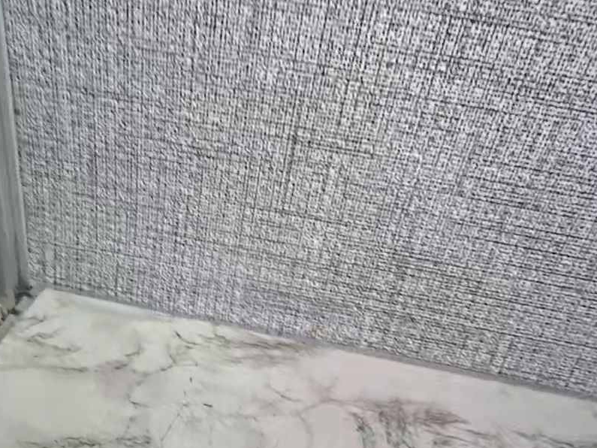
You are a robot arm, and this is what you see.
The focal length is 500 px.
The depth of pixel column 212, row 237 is 20 inches.
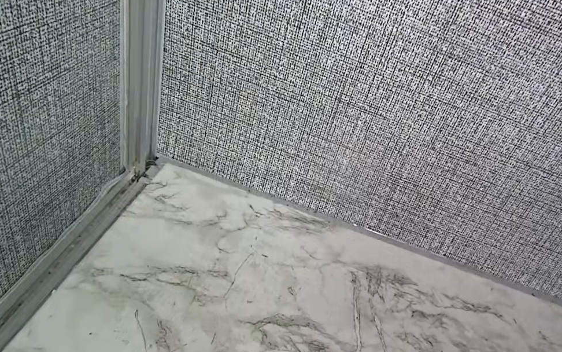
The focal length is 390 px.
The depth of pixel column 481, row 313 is 22 inches.
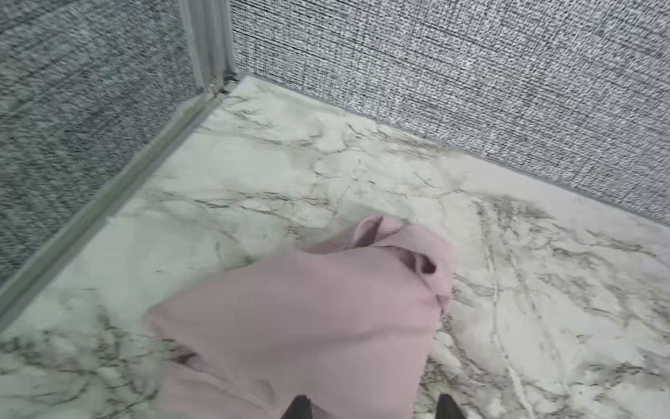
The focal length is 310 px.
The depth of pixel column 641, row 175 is 16 inches.
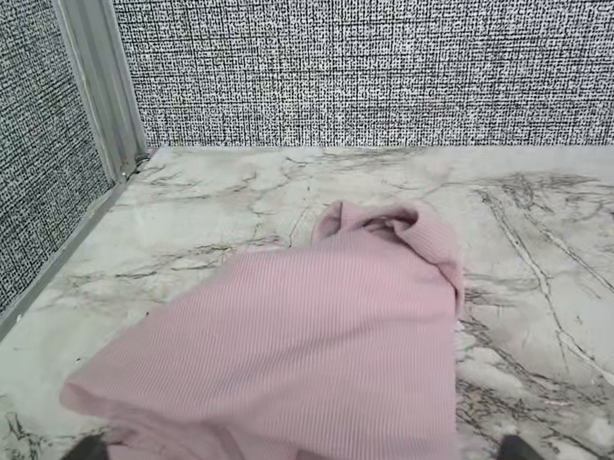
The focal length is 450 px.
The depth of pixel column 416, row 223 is 9 inches.
